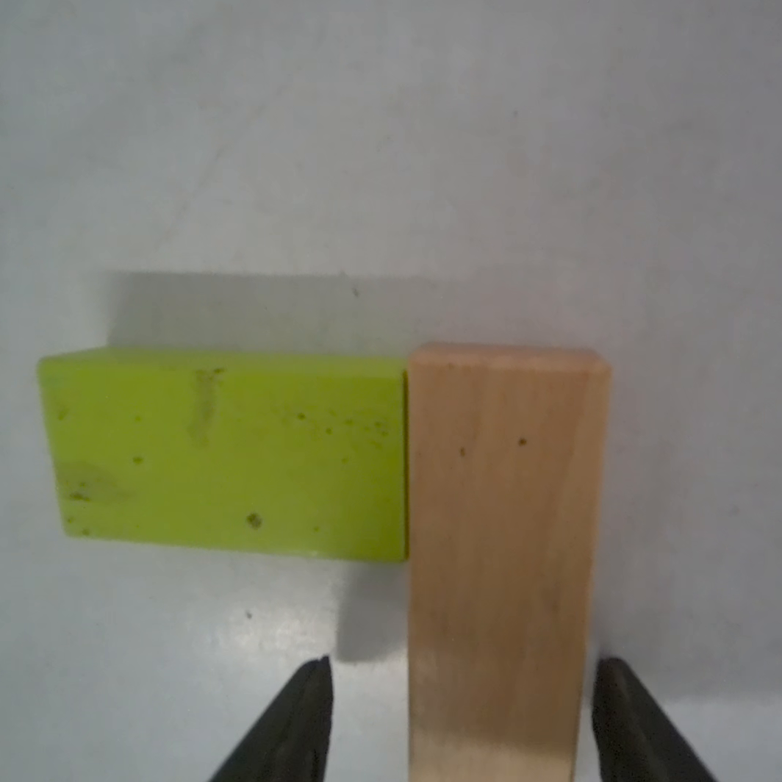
To line up on the plain wooden block at (502,576), the camera view shows the gripper should go up.
Measured against the claw, the lime-green block at (226,453) lies left.
In the gripper frame, the vertical correction needed to align with the lime-green block at (226,453) is 4.7cm up.
